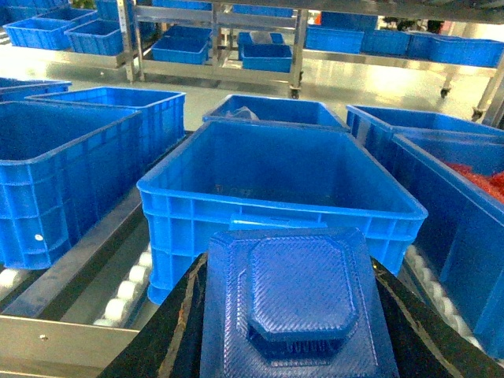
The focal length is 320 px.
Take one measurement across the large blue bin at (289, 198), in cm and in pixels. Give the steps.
Physical span ≈ 32.1 cm
Edge pixels: (144, 211), (403, 189)
Span in the image = sqrt((403 - 144)^2 + (211 - 189)^2) = 260 px
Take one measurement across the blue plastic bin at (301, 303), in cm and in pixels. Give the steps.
Physical span ≈ 4.1 cm
Edge pixels: (205, 303), (379, 303)
Span in the image = 379 - 205 = 174 px
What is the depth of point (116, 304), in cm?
41.0
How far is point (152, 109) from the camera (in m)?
0.856
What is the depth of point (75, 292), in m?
0.425
